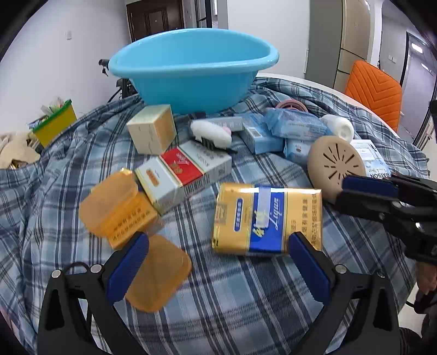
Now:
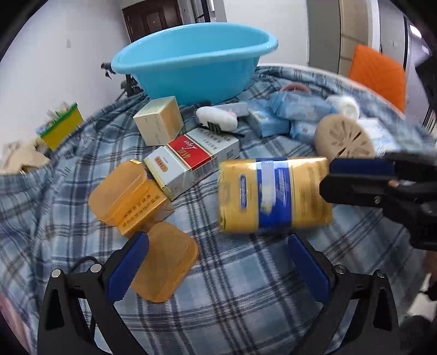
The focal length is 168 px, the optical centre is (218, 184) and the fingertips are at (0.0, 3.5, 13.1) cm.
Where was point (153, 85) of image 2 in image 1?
[148, 91]
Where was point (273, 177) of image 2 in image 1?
[269, 202]
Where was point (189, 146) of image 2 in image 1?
[181, 160]
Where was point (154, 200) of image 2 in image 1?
[145, 215]
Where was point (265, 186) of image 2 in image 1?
[259, 210]
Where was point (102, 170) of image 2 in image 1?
[92, 176]
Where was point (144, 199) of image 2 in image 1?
[135, 213]
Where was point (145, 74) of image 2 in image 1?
[142, 79]
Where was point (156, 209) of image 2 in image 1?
[146, 224]
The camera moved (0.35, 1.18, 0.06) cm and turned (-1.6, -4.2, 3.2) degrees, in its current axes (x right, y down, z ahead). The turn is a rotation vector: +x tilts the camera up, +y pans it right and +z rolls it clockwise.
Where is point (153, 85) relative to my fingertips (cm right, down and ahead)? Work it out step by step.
Same point in image 1: (148, 91)
Lens distortion: too large to triangulate
Depth by eye ≈ 20.8 cm
Right of the camera ≈ -9.9 cm
Down from the camera ≈ -15.1 cm
Offset = (right, down, depth) − fingertips = (-9.9, -15.1, 20.8) − (0.0, 3.5, 13.1) = (-9.9, -18.6, 7.7) cm
If I closed now, would that point be between the fingertips? no
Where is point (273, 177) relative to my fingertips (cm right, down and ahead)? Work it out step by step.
Same point in image 1: (269, 202)
Lens distortion: small
With the camera's turn undone = (269, 202) rotated by (1.6, 4.2, -3.2) degrees = (283, 194)
Parallax in y = 194 − 177 = 17 px
Pixels from centre = 194 − 184 = 10 px
Depth = (focal length × move down − pixels from centre × move ahead) / parallax = (168 × 1.18 − 10 × 0.06) / 17 = (198.24 − 0.6) / 17 = 197.64 / 17 = 11.6 cm
Right of the camera ≈ 4.0 cm
Down from the camera ≈ -0.6 cm
Offset = (right, down, depth) − fingertips = (4.0, -0.6, 11.6) − (0.0, 3.5, 13.1) = (4.0, -4.1, -1.5) cm
If I closed now, would that point be between the fingertips? no
